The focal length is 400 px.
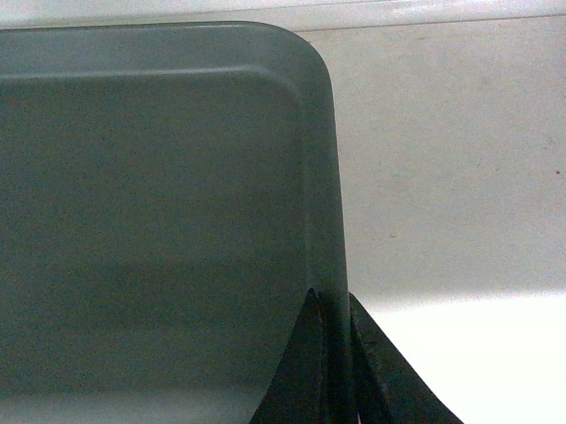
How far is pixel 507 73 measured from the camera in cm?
25.9

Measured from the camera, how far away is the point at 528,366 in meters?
0.164

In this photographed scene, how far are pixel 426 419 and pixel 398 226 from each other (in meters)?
0.135

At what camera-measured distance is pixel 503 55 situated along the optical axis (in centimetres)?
26.7

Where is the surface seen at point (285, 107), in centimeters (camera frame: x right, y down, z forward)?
(0.1, -3.8, 14.3)

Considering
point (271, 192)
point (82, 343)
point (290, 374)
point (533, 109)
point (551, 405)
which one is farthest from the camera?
point (533, 109)

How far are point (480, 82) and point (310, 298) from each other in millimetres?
229

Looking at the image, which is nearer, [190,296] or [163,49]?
[190,296]

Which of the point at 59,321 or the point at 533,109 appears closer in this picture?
the point at 59,321

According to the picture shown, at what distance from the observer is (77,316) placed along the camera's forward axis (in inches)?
4.26

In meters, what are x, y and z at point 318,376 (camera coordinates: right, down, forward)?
(0.006, 0.029, 0.070)

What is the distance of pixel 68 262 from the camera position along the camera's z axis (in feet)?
0.381

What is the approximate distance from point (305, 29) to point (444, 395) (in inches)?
9.21

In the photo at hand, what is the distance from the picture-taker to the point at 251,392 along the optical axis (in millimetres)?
96

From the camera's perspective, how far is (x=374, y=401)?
67mm

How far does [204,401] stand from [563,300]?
17.1cm

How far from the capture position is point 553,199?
0.209 metres

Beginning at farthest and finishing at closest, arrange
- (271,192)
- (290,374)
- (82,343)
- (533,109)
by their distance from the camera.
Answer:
1. (533,109)
2. (271,192)
3. (82,343)
4. (290,374)

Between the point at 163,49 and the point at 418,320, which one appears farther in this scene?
the point at 418,320

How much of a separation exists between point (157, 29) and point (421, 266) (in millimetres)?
147

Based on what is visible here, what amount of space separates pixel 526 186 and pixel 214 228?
182 millimetres

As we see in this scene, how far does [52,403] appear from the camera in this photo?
98 millimetres

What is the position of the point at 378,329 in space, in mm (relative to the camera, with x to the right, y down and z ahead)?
(20, 25, 83)
